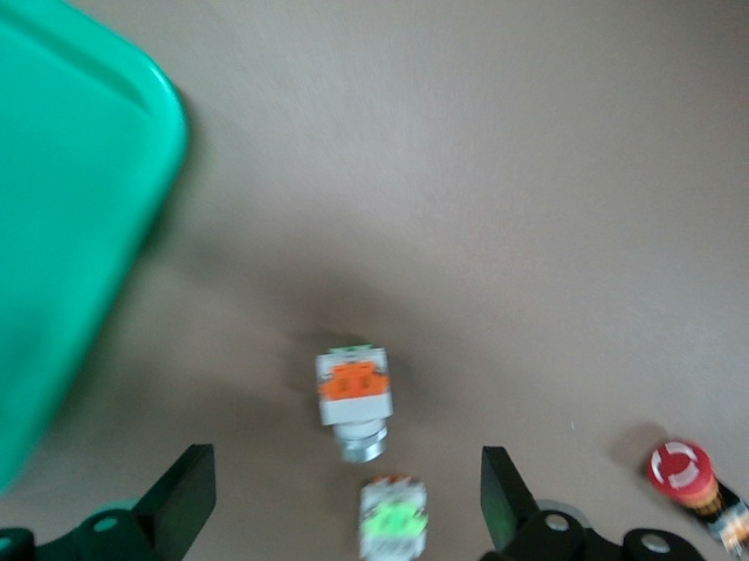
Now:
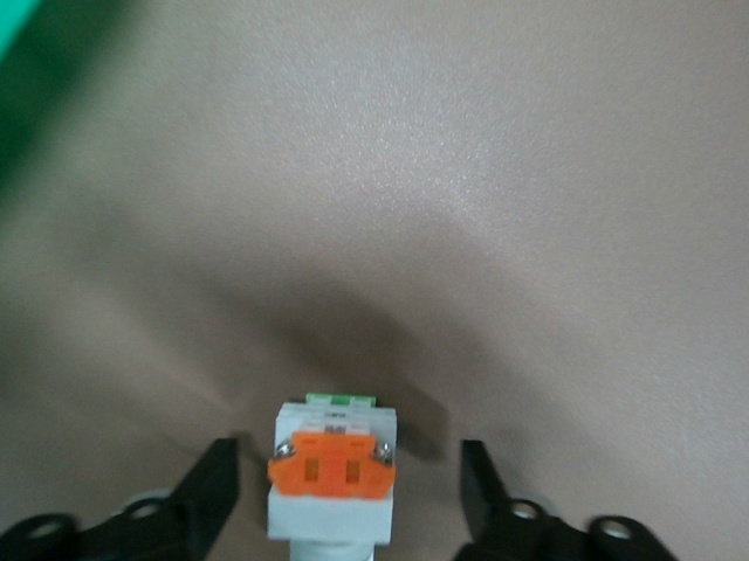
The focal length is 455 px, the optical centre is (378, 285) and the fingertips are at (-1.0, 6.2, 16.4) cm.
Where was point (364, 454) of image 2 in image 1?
[368, 371]
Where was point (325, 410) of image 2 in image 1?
[343, 355]
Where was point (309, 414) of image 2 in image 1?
[334, 358]
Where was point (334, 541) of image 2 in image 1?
[361, 421]
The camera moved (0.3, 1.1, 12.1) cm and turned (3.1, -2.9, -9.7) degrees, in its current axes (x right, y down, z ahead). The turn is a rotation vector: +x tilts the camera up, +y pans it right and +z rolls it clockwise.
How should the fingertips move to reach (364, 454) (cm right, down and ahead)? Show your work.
Same point in image 1: (368, 371)
Lens distortion: small
Corrected for the turn = (368, 371) rotated by (-3.1, 2.9, 9.7) degrees = (374, 396)
Shift in y = 396 − 454 = -58 px
Pixels from centre = 396 − 285 = 111 px
Depth = (focal length × move down − pixels from centre × move ahead) ÷ shift = (455 × 1.1 − 111 × 12.1) ÷ (-58) = (500.5 − 1343.1) ÷ (-58) = -842.6 ÷ (-58) = 14.5 cm
Right of the camera = (x − centre x) × depth ÷ focal length = (364 − 378) × 14.5 ÷ 455 = -0.4 cm
Down from the camera = (y − centre y) × depth ÷ focal length = (454 − 285) × 14.5 ÷ 455 = 5.4 cm
From the fingertips = (right, down, depth) − fingertips = (-0.4, 5.4, 14.5) − (-1.0, 6.2, 16.4) = (0.6, -0.8, -1.9) cm
Between the fingers? yes
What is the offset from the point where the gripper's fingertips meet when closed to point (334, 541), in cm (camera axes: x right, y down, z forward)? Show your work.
Same point in image 1: (361, 421)
Lens distortion: small
Corrected for the turn = (361, 421) rotated by (-3.1, 2.9, 9.7) degrees = (359, 445)
Shift in y = 445 − 541 = -96 px
Pixels from centre = 445 − 285 = 160 px
Depth = (focal length × move down − pixels from centre × move ahead) ÷ shift = (455 × 1.1 − 160 × 12.1) ÷ (-96) = (500.5 − 1936) ÷ (-96) = -1435.5 ÷ (-96) = 15.0 cm
Right of the camera = (x − centre x) × depth ÷ focal length = (334 − 378) × 15.0 ÷ 455 = -1.5 cm
Down from the camera = (y − centre y) × depth ÷ focal length = (541 − 285) × 15.0 ÷ 455 = 8.4 cm
From the fingertips = (right, down, depth) − fingertips = (-1.5, 8.4, 15.0) − (-1.0, 6.2, 16.4) = (-0.5, 2.2, -1.4) cm
Between the fingers? no
